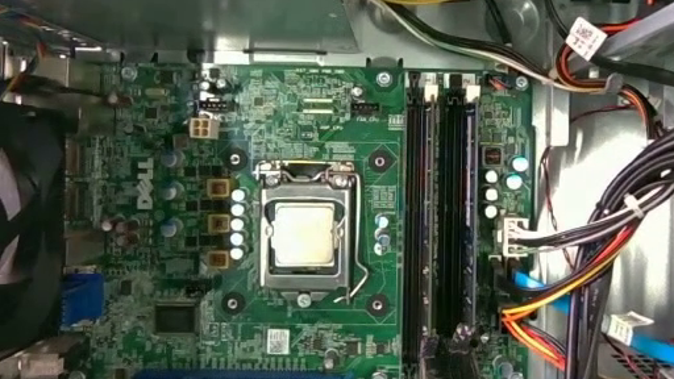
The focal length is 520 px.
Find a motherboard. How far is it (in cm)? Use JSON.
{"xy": [299, 219], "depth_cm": 26.7}
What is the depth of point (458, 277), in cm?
26.9
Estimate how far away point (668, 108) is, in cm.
24.1
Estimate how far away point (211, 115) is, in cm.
27.0
